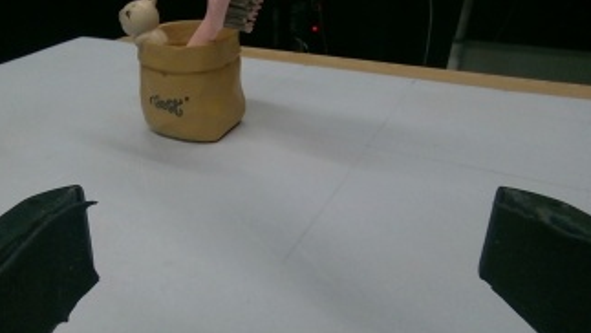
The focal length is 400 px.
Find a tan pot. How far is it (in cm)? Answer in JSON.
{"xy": [191, 94], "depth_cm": 28.8}
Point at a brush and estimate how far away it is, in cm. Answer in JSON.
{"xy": [236, 8], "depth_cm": 28.4}
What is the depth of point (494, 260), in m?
0.085
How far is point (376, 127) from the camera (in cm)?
31.9
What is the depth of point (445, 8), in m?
1.472
